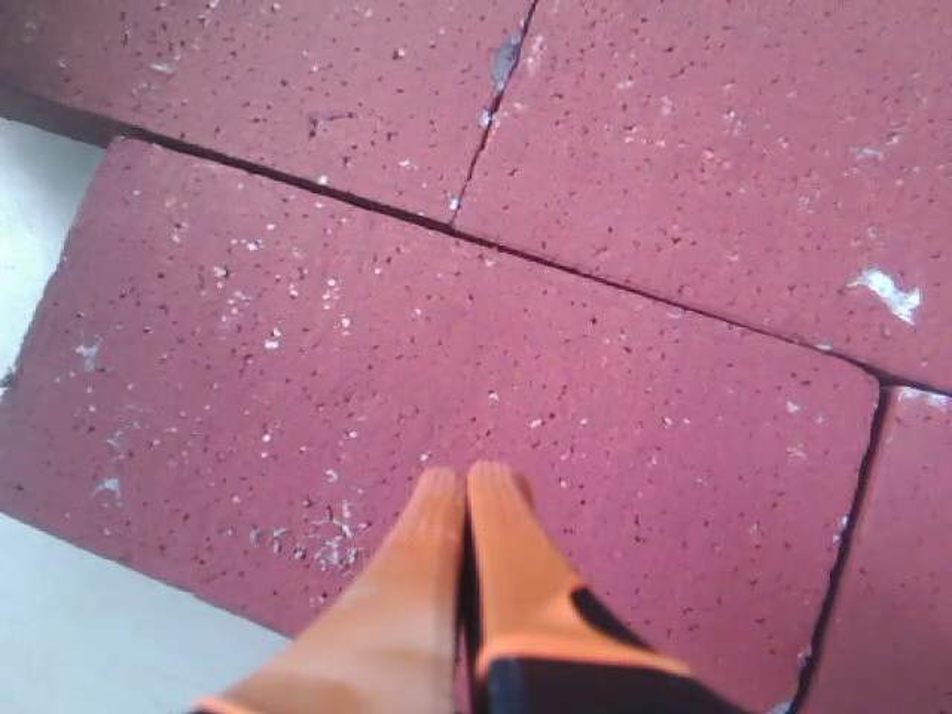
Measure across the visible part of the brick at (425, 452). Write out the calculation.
Actual span ~ 23.1 cm
Endpoints: (32, 329), (825, 578)
Apparent span = sqrt((825 - 32)**2 + (578 - 329)**2) = 831 px
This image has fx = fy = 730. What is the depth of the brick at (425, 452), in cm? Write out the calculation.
Depth = focal length * actual span / apparent span = 730 * 23.1 / 831 = 20.3 cm
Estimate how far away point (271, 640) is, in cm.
24.4
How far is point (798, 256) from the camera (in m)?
0.198
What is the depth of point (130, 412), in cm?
21.4
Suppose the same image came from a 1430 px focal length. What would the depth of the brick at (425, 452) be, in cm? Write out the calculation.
Depth = focal length * actual span / apparent span = 1430 * 23.1 / 831 = 39.8 cm
